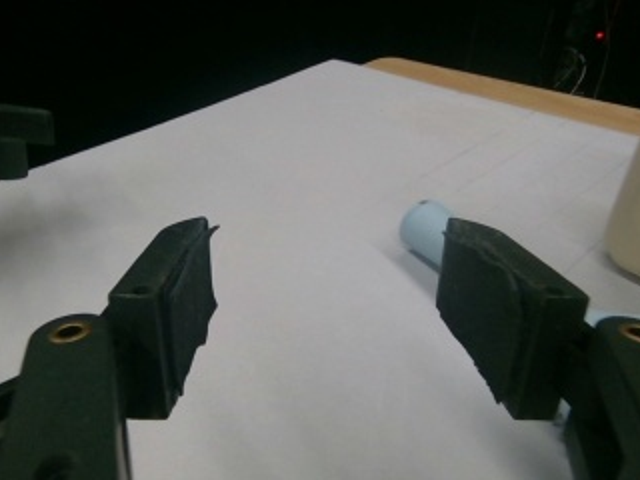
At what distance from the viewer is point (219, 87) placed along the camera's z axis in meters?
0.776

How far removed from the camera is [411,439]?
0.584ft

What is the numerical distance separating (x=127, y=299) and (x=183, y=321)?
0.041 ft

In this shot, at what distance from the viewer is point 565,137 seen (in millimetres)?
361

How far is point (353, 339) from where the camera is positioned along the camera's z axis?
21.9 cm

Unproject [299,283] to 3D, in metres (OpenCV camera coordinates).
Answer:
(-0.012, 0.025, 0.252)

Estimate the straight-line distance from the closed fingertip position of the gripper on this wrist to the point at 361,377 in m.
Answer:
0.107

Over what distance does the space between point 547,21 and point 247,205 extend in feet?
4.997

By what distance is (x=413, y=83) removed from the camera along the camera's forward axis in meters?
0.486

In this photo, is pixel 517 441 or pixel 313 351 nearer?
pixel 517 441

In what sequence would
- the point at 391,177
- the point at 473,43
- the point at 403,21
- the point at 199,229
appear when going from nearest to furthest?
the point at 199,229, the point at 391,177, the point at 403,21, the point at 473,43

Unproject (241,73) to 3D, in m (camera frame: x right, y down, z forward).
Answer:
(-0.147, -0.311, 0.799)

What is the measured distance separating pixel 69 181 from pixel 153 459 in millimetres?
289

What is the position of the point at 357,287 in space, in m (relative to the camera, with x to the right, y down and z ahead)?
(0.020, 0.026, 0.246)

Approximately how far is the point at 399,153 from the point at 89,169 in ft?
0.918

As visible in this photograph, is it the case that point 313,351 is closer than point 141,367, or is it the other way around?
point 141,367

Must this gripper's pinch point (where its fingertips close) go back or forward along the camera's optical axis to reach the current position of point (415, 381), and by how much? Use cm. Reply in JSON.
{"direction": "forward", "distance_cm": 8.5}

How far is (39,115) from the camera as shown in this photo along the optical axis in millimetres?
281

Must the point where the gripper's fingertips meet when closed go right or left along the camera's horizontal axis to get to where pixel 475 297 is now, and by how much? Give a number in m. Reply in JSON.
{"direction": "right", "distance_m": 0.030}

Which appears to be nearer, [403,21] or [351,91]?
[351,91]

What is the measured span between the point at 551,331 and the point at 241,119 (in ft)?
1.379

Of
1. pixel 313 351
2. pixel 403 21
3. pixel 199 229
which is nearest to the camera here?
pixel 199 229

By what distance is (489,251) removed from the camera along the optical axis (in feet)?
0.283

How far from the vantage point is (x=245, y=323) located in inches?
9.12

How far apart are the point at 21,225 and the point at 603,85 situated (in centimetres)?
189.3

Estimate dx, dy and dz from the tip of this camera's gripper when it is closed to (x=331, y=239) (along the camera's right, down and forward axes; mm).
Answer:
(5, -7, 170)

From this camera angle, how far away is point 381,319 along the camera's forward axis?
227mm
